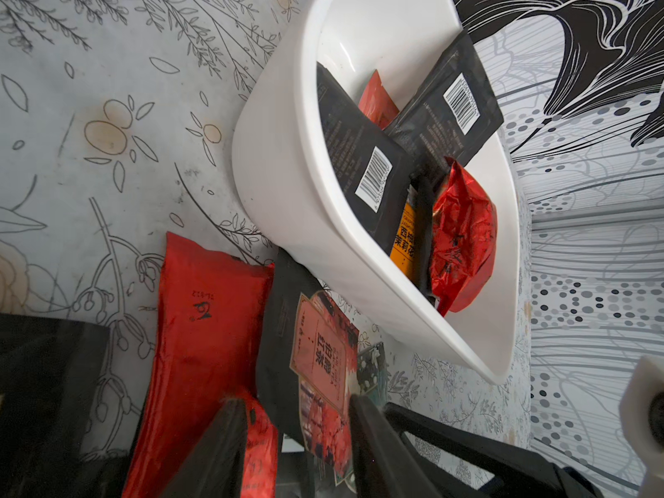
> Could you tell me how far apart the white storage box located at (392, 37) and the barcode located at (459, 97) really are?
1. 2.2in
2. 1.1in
1
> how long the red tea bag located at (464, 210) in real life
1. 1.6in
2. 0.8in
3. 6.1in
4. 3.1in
4
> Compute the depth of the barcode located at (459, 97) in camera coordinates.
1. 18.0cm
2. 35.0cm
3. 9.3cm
1
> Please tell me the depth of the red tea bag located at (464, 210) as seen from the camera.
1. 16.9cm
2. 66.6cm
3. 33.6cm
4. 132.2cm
1
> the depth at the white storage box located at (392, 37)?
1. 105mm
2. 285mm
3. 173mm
3
